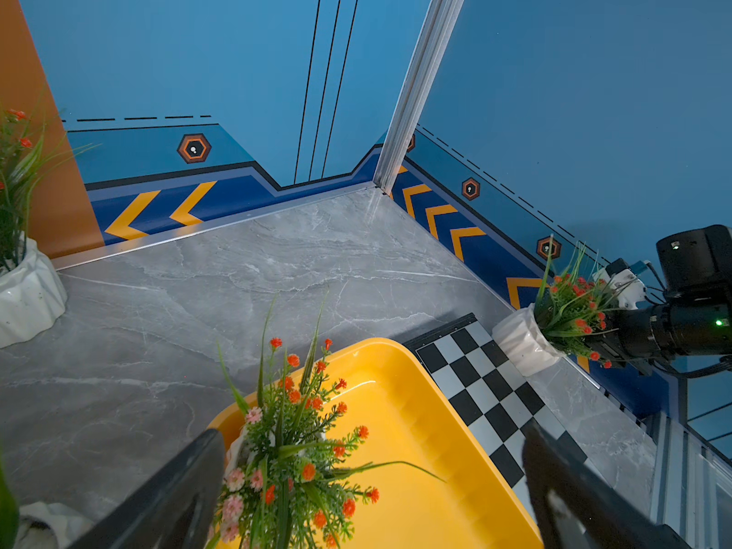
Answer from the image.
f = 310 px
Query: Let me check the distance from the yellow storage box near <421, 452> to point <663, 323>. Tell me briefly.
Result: It's about 320 mm.
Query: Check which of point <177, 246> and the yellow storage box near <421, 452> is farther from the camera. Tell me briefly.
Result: Point <177, 246> is the more distant one.
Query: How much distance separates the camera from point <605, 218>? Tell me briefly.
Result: I'd say 524 mm.
